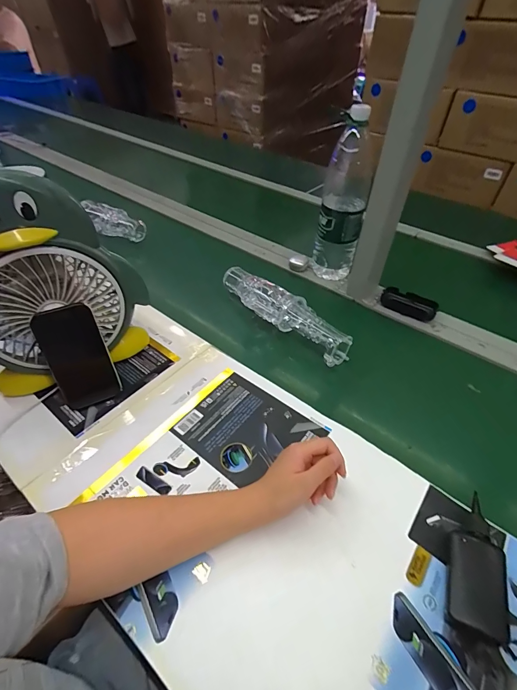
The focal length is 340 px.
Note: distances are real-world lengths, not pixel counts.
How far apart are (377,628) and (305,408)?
265 millimetres

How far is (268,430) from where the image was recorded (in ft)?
1.63

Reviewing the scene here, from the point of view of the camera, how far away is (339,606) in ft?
1.16

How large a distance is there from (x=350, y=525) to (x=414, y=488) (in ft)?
0.34

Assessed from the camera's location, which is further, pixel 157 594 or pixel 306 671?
pixel 157 594

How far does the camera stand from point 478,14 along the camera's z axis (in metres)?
1.21

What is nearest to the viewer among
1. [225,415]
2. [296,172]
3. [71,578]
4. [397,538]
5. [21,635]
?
[21,635]

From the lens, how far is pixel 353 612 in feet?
1.15

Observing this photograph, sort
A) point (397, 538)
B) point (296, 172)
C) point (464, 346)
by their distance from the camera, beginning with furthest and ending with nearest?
point (296, 172)
point (464, 346)
point (397, 538)

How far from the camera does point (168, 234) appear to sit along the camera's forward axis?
2.932 ft

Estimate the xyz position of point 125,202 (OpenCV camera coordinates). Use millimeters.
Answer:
(-430, -460, 1105)

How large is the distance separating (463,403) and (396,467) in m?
0.49

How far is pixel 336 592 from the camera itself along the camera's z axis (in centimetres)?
36.1

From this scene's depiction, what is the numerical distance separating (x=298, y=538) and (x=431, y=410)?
61.8 centimetres

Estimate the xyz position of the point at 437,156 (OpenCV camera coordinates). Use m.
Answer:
(0.818, -0.860, 1.563)

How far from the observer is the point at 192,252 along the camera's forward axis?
0.90 metres

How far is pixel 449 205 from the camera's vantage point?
43.48 inches

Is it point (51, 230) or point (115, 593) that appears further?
point (51, 230)

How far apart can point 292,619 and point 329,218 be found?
2.087ft

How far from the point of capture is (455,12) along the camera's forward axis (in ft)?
1.38

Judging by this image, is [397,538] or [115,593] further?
[397,538]

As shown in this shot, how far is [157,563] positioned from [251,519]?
0.338 ft

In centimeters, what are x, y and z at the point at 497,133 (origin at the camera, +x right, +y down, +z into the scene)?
(96.8, -85.8, 138.5)
